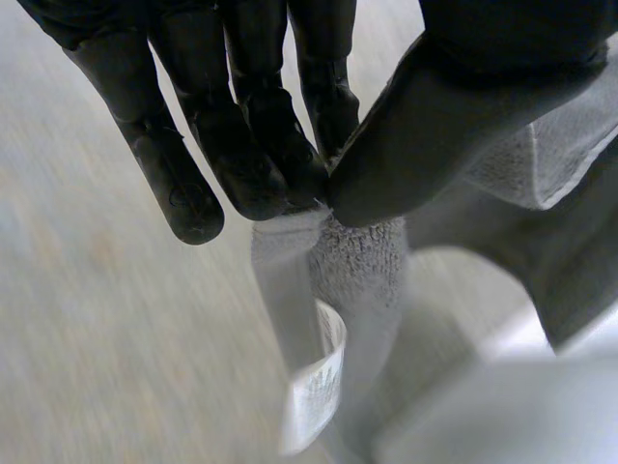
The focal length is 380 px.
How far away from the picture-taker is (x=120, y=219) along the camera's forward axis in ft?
1.61

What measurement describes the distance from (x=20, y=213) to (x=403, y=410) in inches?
23.19

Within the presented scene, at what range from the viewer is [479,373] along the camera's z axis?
0.62 metres

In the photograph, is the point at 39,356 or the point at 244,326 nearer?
the point at 39,356

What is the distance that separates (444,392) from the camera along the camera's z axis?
2.004ft

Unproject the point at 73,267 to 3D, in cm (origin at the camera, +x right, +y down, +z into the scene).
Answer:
(-28.6, 3.9, 45.5)

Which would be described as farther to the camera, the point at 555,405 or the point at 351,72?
the point at 351,72

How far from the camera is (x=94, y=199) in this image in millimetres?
484

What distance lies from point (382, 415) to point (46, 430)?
0.43 meters

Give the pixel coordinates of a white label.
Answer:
(315, 392)

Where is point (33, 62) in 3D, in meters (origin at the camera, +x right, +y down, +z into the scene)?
(-0.361, -0.226, 0.491)

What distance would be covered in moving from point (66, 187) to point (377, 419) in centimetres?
53.5

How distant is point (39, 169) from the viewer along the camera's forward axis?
0.47 metres

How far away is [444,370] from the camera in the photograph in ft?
2.09

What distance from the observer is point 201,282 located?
0.51 metres

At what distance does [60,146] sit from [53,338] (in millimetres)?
240

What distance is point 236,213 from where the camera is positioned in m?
0.56

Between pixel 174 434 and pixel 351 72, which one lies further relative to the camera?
pixel 351 72
